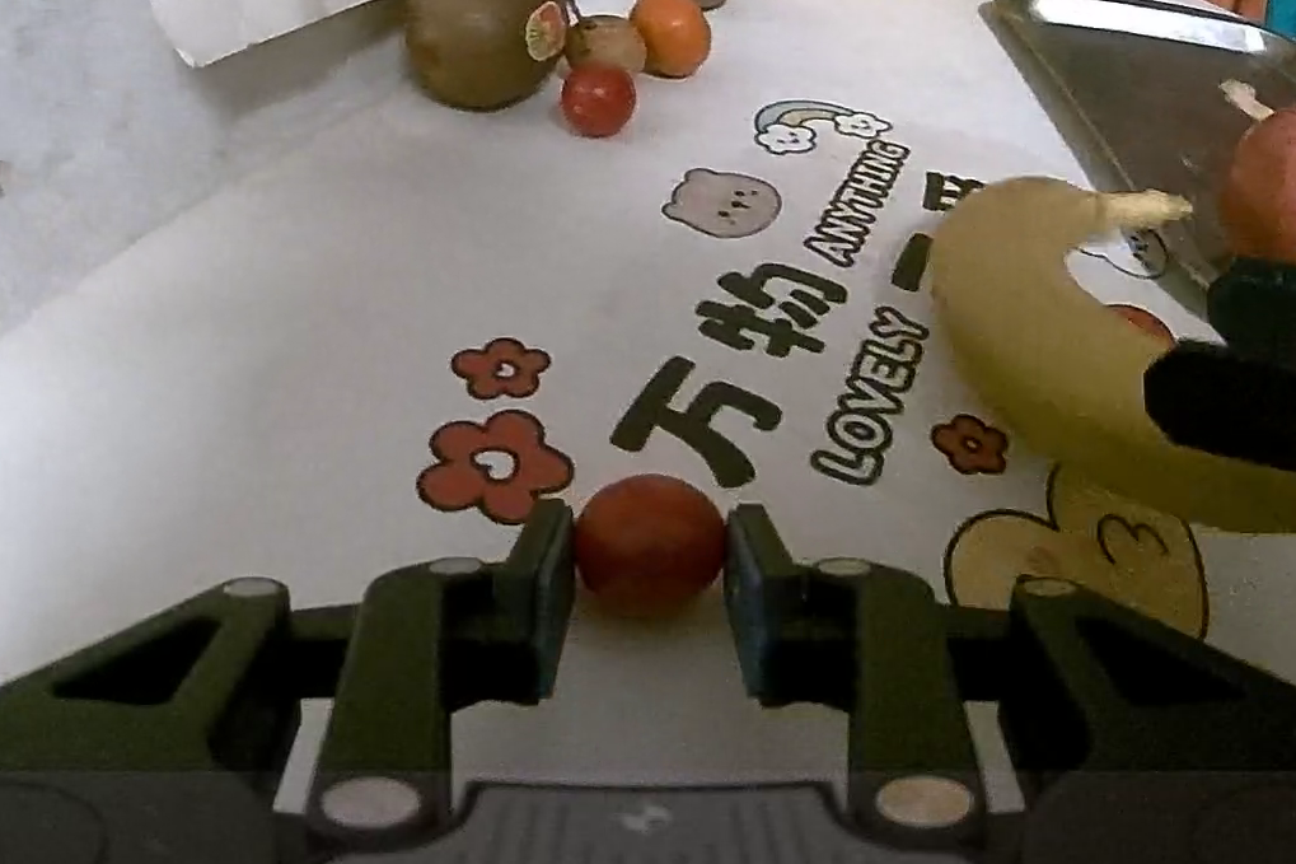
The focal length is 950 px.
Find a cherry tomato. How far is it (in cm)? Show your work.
Location: (650, 533)
Edges: (650, 475), (650, 615)
Apparent span = 615 - 475 = 140 px
Actual span ≈ 2.3 cm
Depth = focal length × actual span / apparent span = 950 × 2.3 / 140 = 15.6 cm
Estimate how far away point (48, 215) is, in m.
0.212
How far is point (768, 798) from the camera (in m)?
0.060
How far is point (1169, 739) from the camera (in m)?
0.061
